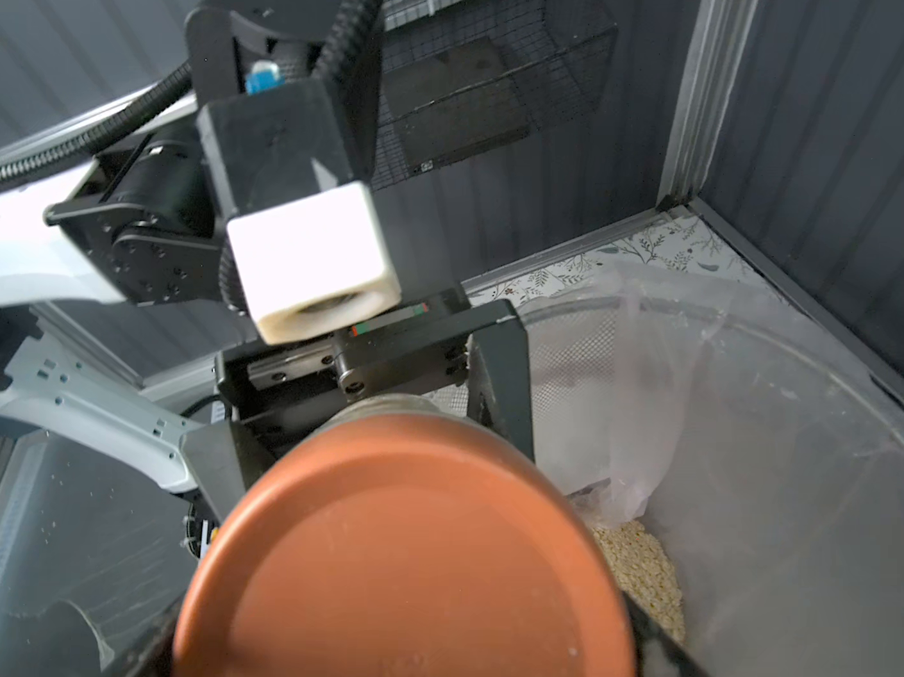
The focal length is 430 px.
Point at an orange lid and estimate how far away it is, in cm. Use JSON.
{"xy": [405, 611], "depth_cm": 7.2}
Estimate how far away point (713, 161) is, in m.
0.659
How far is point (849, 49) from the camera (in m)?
0.434
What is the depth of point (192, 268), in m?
0.195
